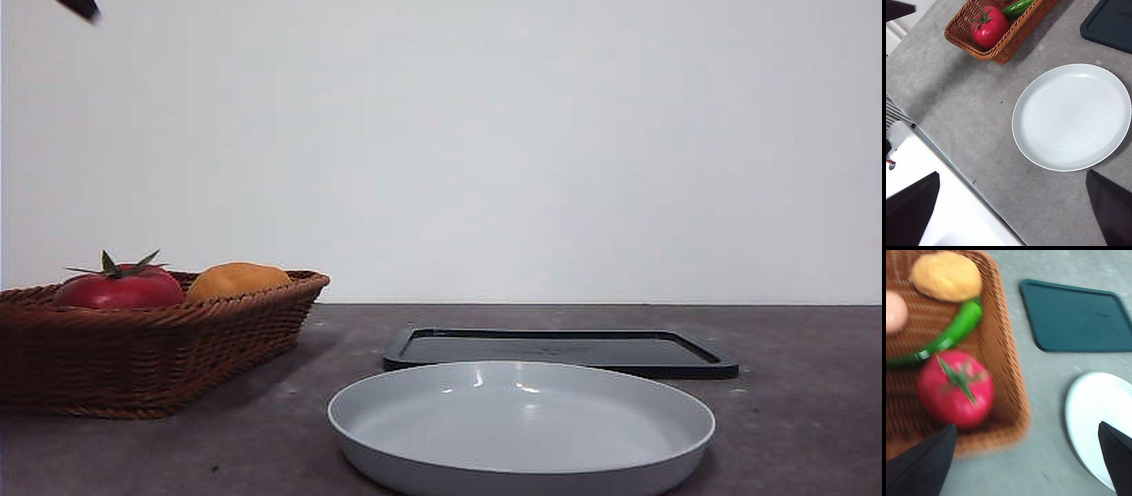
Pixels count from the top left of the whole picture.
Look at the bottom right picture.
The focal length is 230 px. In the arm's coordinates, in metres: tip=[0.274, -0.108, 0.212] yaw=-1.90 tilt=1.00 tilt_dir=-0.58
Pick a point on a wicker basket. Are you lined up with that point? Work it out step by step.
Wicker basket: at (1009, 377)
Where the gripper would land, going straight down: (971, 485)
Error right in the image ≈ 0.020 m
Error up in the image ≈ 0.115 m
Image right, in the arm's axes = (cos(yaw), sin(yaw)) = (cos(-1.90), sin(-1.90)) = (-0.323, -0.946)
Image up, in the arm's axes = (-sin(yaw), cos(yaw)) = (0.946, -0.323)
Move = error right * image right + error up * image up = 0.020 * (-0.323, -0.946) + 0.115 * (0.946, -0.323) = (0.102, -0.056) m
Target = tip + move = (0.274, -0.108) + (0.102, -0.056) = (0.376, -0.164) m
Length of the move = sqrt(0.102^2 + (-0.056)^2) = 0.116 m
Lined up (within 0.02 m)? 0.116 >= 0.02, so no
